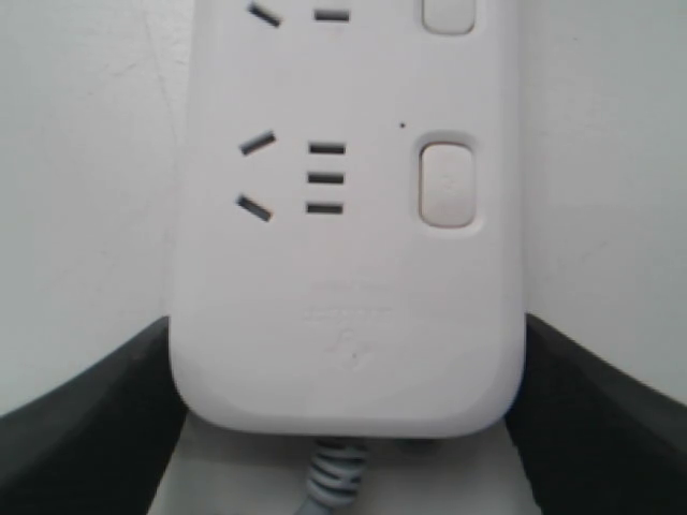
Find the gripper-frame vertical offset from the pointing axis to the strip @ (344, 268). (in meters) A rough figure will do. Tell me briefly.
The strip @ (344, 268) is 0.03 metres up.

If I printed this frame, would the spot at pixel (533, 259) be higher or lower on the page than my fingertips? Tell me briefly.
In the frame, the spot at pixel (533, 259) appears higher than the fingertips.

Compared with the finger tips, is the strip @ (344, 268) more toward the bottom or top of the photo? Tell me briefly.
The strip @ (344, 268) is closer to the top edge than the finger tips.

